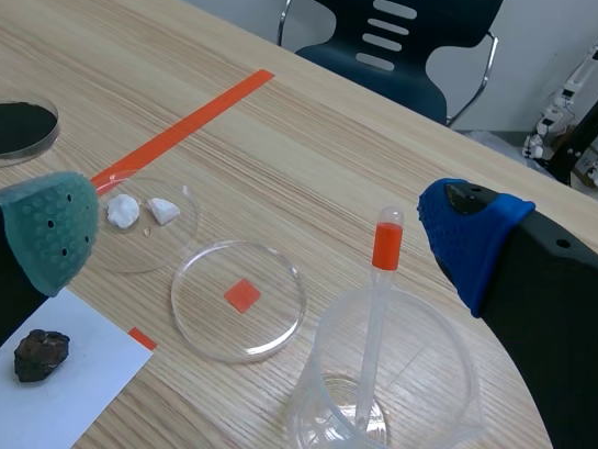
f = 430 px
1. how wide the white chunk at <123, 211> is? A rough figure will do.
Approx. 2 centimeters.
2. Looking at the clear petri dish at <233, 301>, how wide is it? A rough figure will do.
Approx. 9 centimeters.
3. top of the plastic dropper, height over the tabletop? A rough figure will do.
Approx. 13 centimeters.
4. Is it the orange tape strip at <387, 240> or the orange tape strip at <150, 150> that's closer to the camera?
The orange tape strip at <387, 240>.
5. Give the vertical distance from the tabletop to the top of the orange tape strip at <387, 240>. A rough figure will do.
Approx. 13 centimeters.
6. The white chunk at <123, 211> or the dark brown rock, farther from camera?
The white chunk.
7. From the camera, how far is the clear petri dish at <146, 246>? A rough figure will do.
Approx. 31 centimeters.
